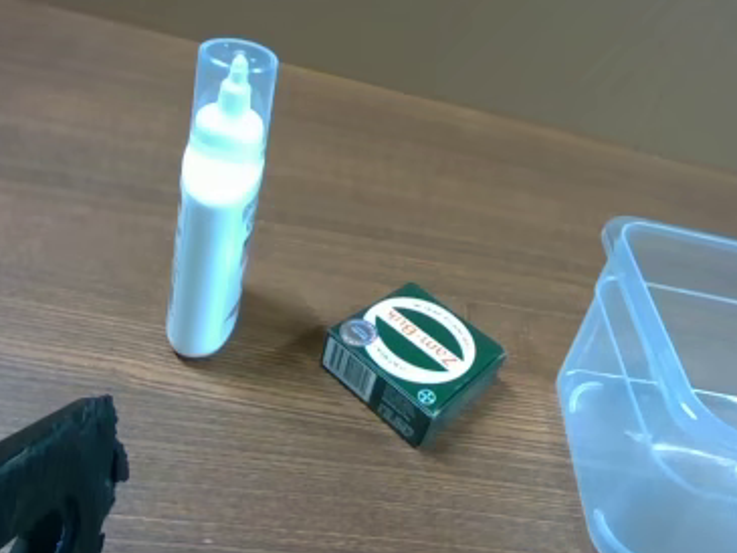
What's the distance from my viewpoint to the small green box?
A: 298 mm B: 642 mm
A: 298 mm
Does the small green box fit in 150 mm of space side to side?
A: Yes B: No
A: Yes
